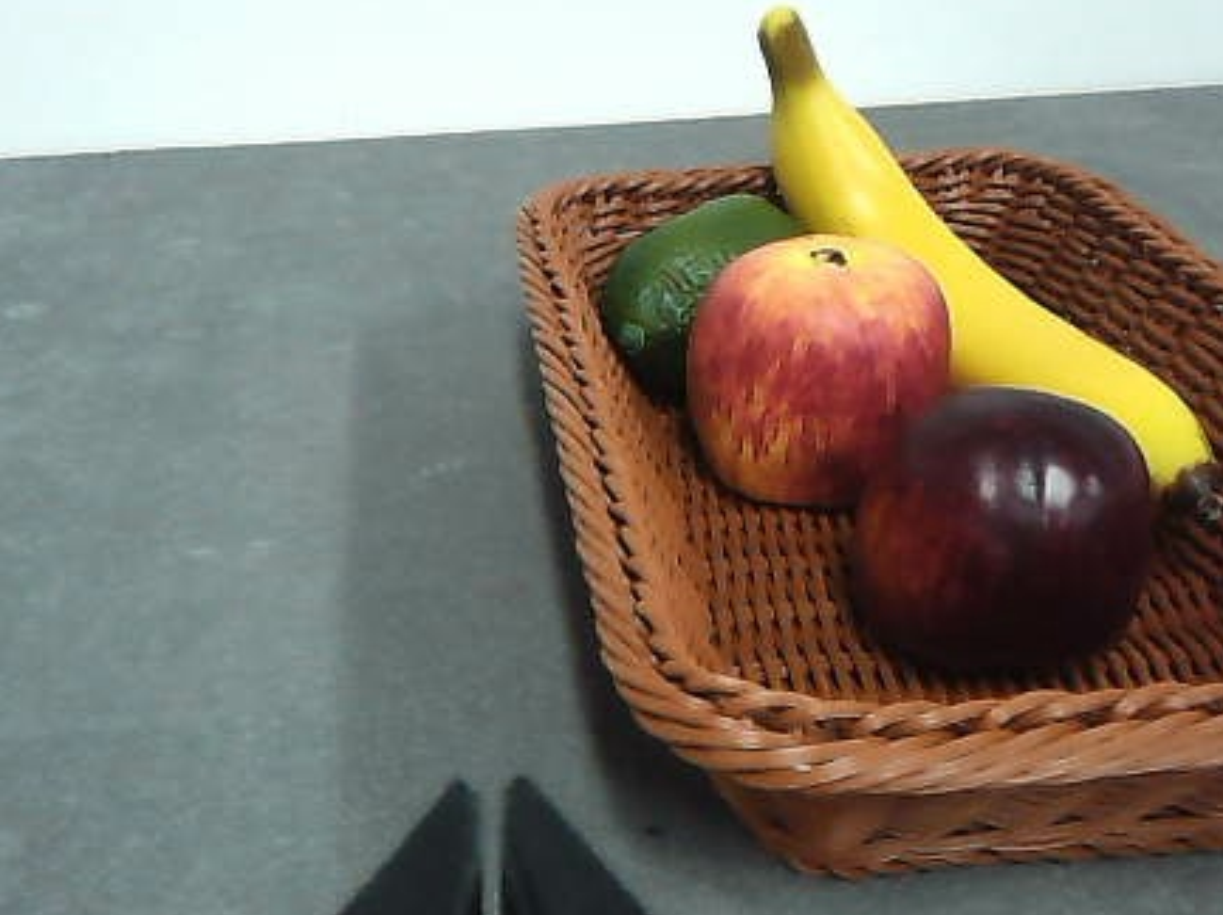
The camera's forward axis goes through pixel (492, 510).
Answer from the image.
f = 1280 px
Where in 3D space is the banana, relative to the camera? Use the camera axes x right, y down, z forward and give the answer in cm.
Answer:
(11.0, -10.1, 40.0)
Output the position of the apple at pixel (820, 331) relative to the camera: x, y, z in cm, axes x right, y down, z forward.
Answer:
(8.2, -4.5, 32.1)
